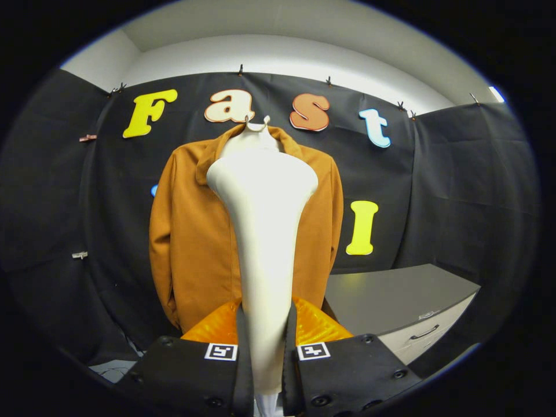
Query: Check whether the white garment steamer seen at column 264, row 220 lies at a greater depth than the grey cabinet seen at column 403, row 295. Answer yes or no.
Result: no
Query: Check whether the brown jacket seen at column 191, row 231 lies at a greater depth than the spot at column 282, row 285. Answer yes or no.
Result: yes
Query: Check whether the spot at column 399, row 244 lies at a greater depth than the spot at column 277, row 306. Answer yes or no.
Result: yes
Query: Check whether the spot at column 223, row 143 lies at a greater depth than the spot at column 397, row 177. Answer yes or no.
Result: no
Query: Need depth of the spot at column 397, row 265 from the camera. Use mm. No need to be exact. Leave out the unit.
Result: 947
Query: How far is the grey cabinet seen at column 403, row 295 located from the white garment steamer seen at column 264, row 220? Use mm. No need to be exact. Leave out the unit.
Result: 487
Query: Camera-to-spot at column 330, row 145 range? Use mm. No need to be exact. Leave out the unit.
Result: 848
